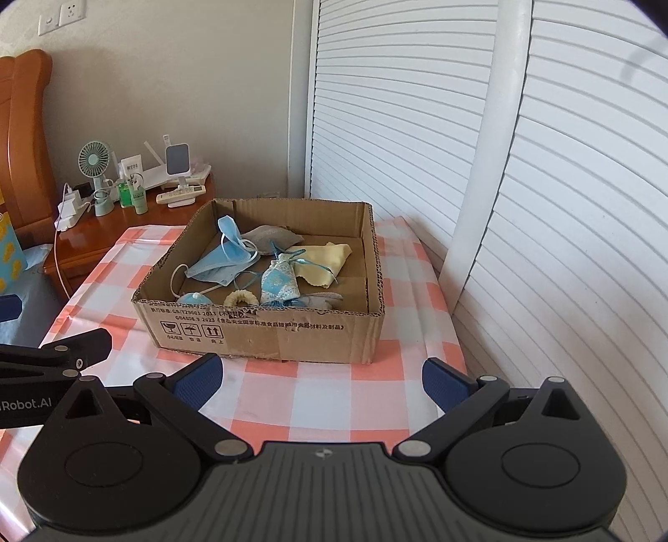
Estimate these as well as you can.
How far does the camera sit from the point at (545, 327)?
about 287 millimeters
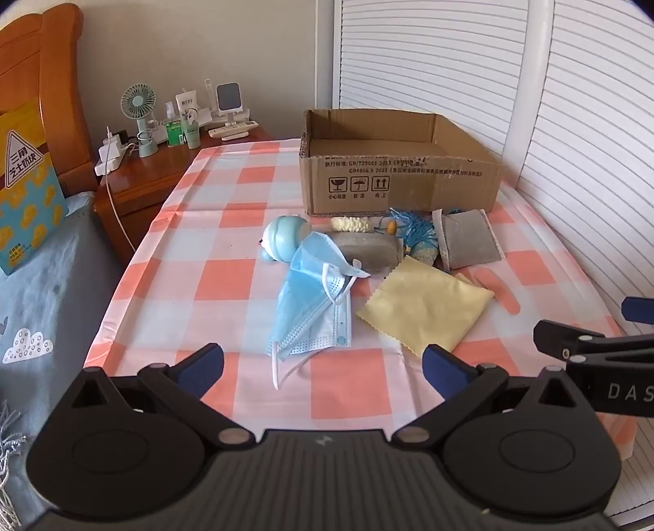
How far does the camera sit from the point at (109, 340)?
about 227 millimeters
